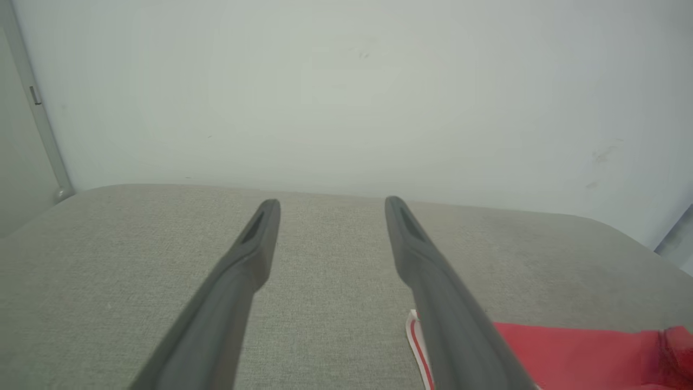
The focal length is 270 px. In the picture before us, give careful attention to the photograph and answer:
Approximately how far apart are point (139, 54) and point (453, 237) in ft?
2.221

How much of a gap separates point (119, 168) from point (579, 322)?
0.891m

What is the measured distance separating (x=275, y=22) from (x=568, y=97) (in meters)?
0.701

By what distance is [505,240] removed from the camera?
0.434 metres

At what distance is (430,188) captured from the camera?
0.712 m

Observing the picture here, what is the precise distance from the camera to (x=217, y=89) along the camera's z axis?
0.556m

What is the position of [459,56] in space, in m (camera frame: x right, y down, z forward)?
(0.246, -0.278, 0.571)

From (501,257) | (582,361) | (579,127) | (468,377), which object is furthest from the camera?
(579,127)

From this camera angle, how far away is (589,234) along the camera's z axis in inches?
19.92

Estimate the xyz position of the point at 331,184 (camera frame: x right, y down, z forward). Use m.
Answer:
(-0.037, -0.002, 0.679)

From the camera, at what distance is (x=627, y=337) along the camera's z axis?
0.914 ft

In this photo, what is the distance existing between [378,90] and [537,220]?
42.5 cm

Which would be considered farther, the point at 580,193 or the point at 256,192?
the point at 580,193

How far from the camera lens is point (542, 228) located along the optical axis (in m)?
0.500

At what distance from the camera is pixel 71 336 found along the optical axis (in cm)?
21.0

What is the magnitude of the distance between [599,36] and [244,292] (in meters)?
0.877

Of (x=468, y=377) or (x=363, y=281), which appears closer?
(x=468, y=377)

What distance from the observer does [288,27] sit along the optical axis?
0.517 meters

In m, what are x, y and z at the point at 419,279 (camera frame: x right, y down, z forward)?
(0.020, 0.026, 0.073)

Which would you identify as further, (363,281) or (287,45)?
(287,45)

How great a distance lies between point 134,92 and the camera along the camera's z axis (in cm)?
54.3

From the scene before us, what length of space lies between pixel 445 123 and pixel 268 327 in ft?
1.874

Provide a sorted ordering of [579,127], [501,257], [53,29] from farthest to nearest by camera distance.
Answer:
[579,127] → [53,29] → [501,257]
